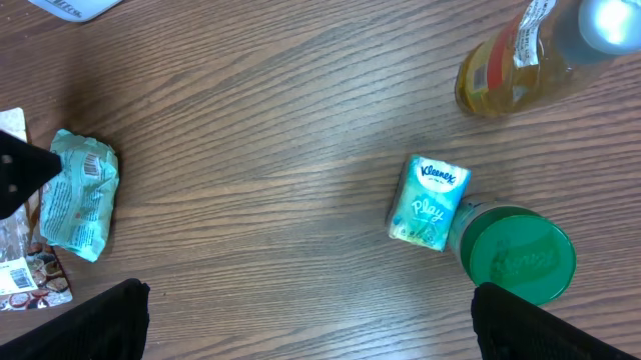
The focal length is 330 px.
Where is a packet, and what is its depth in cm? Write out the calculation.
Pixel: (78, 193)
Edge pixels: (68, 249), (89, 138)
Size in the image = √((89 - 68)² + (249 - 138)²) = 113 px
True size ≈ 11.8 cm
Distance = focal length · true size / size in the image = 330 · 11.8 / 113 = 34.5 cm
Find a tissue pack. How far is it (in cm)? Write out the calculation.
Pixel: (433, 183)
Edge pixels: (413, 243), (440, 161)
Size in the image = √((440 - 413)² + (243 - 161)²) = 86 px
True size ≈ 7.3 cm
Distance = focal length · true size / size in the image = 330 · 7.3 / 86 = 28.0 cm
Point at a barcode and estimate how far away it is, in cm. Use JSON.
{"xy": [18, 274], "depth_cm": 35.4}
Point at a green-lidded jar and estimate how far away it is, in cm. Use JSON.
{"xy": [513, 249], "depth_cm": 21.4}
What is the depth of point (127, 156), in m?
0.346
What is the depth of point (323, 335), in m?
0.332
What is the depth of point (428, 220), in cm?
27.1
